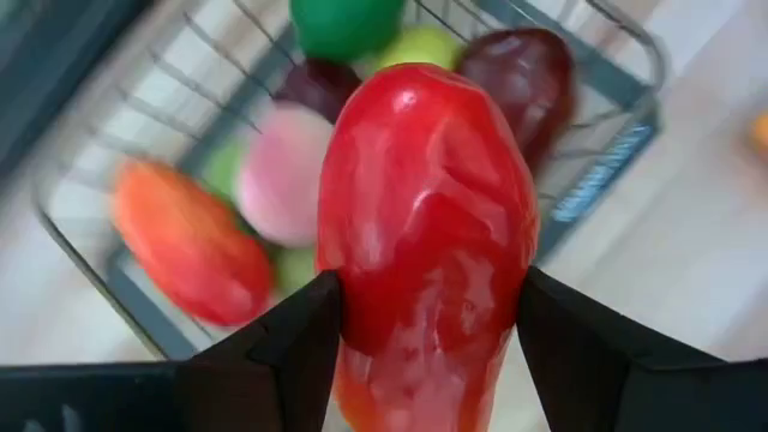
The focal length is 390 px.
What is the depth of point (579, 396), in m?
0.072
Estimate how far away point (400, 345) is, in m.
0.093
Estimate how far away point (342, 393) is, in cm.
10.7
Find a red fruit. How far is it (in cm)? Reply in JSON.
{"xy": [201, 258], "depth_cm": 20.5}
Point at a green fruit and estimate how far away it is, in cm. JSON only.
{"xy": [345, 28], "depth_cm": 23.4}
